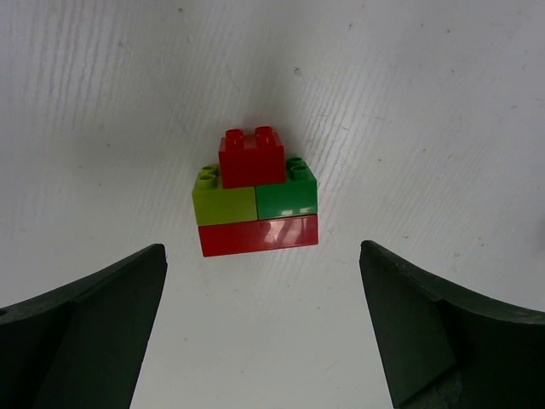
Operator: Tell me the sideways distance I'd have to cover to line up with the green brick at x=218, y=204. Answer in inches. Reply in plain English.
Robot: With respect to the gripper tips, the lateral displacement of the green brick at x=218, y=204 is 0.9 inches to the left.
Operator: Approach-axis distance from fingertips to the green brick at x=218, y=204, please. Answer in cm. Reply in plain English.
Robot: Along the tool axis, the green brick at x=218, y=204 sits beyond the tool tip by 2.9 centimetres.
